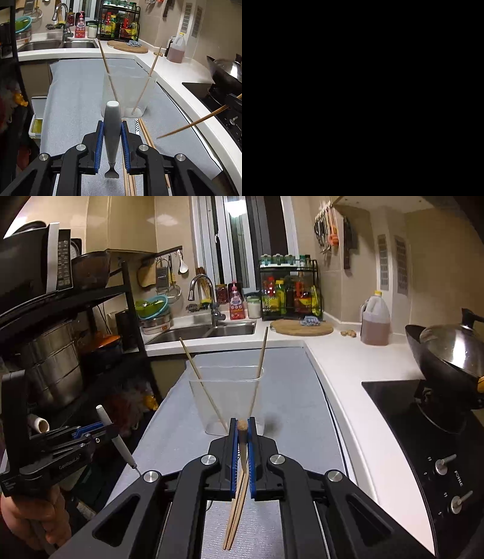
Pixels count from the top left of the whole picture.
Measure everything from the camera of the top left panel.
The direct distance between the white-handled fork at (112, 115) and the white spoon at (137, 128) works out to 27.1cm.
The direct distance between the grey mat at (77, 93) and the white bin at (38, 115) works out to 66.6cm.
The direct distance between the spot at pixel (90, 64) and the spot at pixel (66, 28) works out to 58.7cm.
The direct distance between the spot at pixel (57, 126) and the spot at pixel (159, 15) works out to 103.4cm.
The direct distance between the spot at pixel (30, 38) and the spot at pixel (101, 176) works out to 138.0cm.
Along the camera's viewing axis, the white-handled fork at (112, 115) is 10.3cm out.
